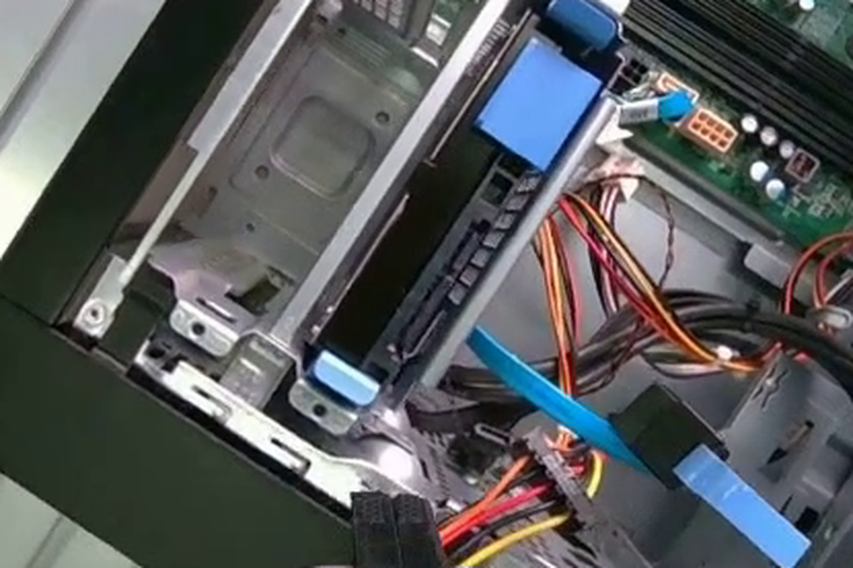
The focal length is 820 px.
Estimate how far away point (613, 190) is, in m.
0.33
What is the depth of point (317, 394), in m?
0.20
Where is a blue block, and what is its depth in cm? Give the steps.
Pixel: (535, 110)
Opposite edges: (508, 149), (568, 61)
Size in pixels = √((568 - 508)² + (149 - 61)²) = 107 px
Real size ≈ 2.6 cm
Depth = focal length × real size / size in pixels = 820 × 2.6 / 107 = 19.9 cm
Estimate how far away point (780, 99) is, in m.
0.33
